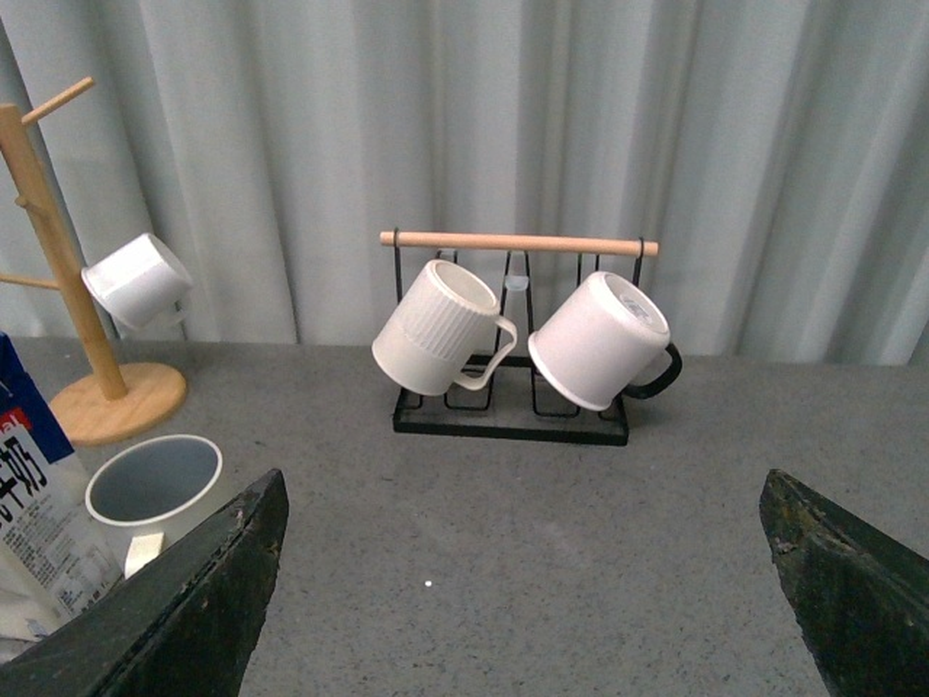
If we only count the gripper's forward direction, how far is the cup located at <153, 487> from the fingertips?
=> 22.7 cm
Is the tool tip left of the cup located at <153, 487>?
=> No
